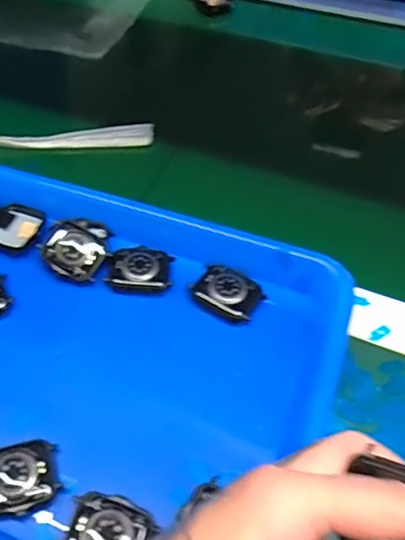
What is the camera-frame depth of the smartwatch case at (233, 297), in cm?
37.9
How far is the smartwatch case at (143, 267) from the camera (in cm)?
39.4
